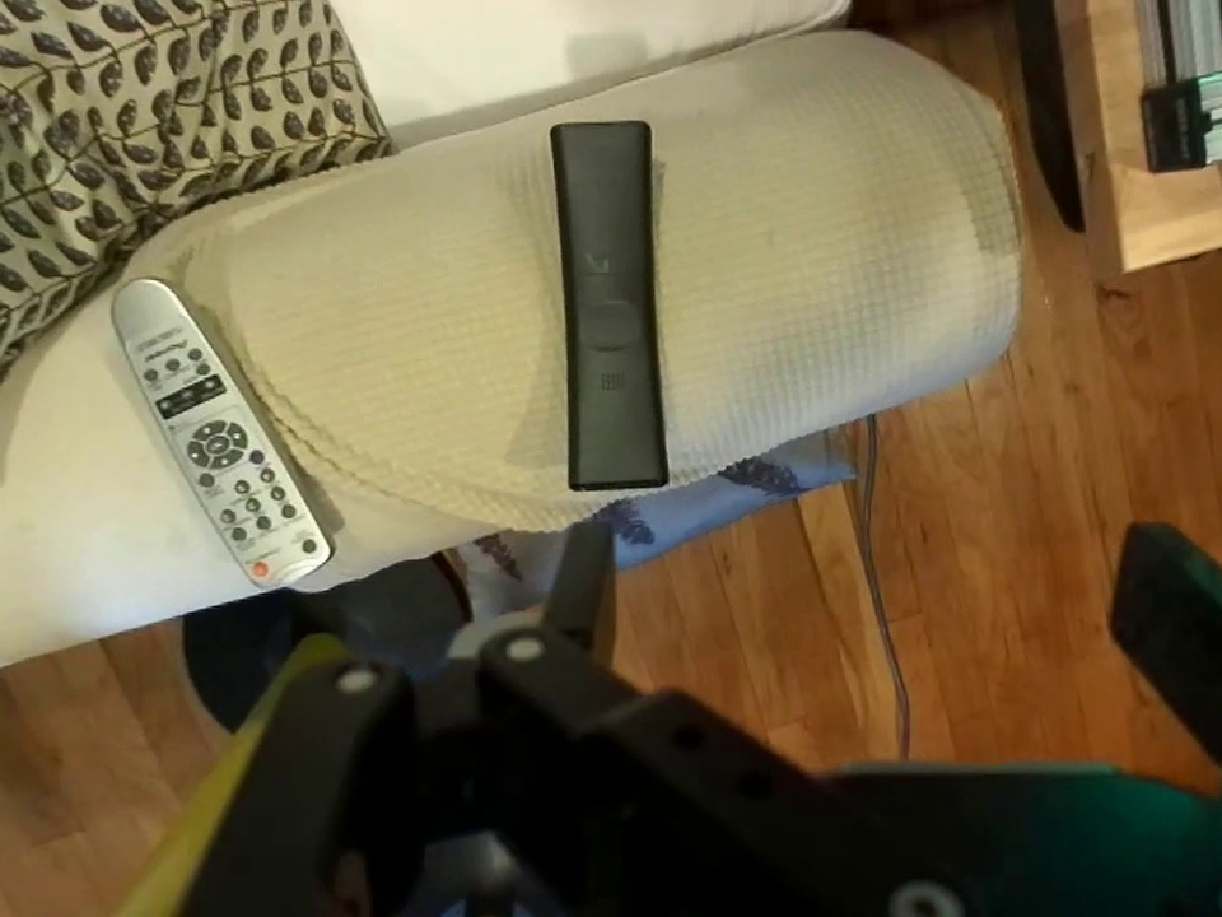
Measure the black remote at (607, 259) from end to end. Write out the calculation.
Physical span: about 18.7 cm
Edge pixels: (600, 123), (619, 488)
Span in the image = sqrt((619 - 600)^2 + (488 - 123)^2) = 365 px
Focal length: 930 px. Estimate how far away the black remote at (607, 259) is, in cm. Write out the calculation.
Distance from the camera = focal length * physical span / span in the image = 930 * 18.7 / 365 = 47.6 cm
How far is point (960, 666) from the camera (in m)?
1.298
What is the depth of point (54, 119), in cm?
51.0
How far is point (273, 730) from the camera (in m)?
0.099
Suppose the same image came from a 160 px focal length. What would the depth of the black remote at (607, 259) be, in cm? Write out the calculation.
Distance from the camera = focal length * physical span / span in the image = 160 * 18.7 / 365 = 8.2 cm
